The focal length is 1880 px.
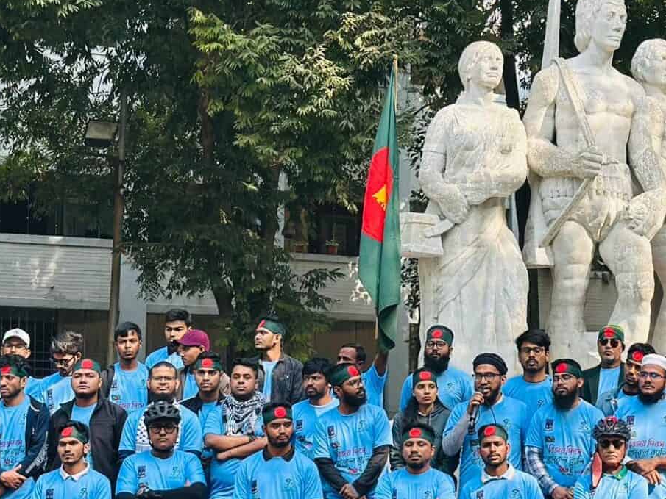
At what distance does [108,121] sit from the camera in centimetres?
2261

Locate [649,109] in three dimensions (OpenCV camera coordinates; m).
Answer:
(2.51, -1.12, 14.83)

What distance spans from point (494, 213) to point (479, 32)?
691 cm

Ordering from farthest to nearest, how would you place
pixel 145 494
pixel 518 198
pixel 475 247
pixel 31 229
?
pixel 31 229
pixel 518 198
pixel 475 247
pixel 145 494

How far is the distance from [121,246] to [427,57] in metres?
5.53

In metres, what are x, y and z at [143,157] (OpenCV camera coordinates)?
(-2.42, -1.18, 24.38)

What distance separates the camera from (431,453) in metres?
10.0

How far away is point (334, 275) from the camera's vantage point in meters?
26.0

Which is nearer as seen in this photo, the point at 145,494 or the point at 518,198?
the point at 145,494

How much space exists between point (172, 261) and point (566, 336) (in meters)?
10.1

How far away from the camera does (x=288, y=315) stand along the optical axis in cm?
2250

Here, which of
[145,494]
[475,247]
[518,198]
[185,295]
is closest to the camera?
[145,494]

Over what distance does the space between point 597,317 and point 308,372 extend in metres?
15.7

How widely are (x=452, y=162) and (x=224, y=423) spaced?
4008 millimetres

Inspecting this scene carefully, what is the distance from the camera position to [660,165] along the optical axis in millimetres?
14795

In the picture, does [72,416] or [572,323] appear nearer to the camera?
[72,416]

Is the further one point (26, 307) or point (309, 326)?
point (26, 307)

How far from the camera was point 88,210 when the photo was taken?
82.8 feet

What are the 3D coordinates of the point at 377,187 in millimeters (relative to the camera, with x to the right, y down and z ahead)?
(369, -508, 15464)

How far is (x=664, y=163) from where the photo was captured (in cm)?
1487

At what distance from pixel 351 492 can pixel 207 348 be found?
2.34 m

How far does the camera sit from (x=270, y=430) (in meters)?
10.2

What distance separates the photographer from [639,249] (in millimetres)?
14555
